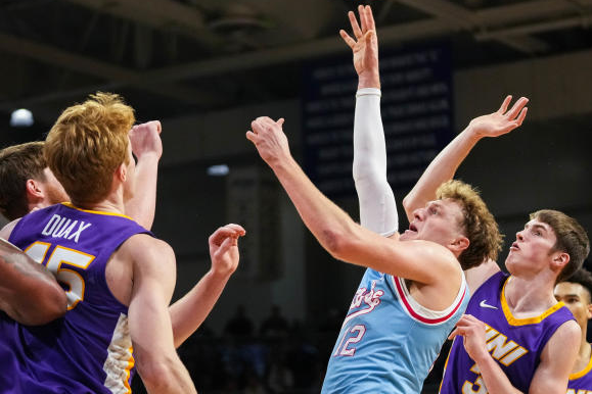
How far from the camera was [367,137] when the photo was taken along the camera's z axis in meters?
5.02

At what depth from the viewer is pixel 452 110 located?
1841 centimetres

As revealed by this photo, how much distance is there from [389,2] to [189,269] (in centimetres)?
927

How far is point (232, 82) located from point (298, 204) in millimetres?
21667

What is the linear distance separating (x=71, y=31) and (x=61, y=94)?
1.35 meters

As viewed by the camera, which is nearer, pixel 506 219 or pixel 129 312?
pixel 129 312

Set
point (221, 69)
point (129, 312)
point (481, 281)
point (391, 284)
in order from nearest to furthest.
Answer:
1. point (129, 312)
2. point (391, 284)
3. point (481, 281)
4. point (221, 69)

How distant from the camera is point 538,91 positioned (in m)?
21.5

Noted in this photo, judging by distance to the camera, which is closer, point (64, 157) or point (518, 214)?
point (64, 157)

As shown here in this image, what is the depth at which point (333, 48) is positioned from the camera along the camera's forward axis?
21323mm

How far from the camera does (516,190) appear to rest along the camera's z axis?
24.1 metres

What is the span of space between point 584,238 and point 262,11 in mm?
15829

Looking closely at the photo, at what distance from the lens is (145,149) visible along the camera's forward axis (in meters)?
4.87

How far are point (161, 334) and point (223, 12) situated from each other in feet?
58.8

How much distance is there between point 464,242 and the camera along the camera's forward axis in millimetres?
5056

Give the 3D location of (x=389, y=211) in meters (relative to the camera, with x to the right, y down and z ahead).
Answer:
(0.40, 0.06, 4.95)

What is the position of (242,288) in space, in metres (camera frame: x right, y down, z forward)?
(-1.23, 2.12, 26.47)

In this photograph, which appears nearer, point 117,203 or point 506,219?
point 117,203

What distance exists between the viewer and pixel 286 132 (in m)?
24.4

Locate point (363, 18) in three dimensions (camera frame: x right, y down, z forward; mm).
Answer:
(316, -834, 5375)

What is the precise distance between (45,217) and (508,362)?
2562 millimetres

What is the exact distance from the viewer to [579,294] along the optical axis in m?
7.10

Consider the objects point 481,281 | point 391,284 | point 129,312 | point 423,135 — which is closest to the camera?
point 129,312
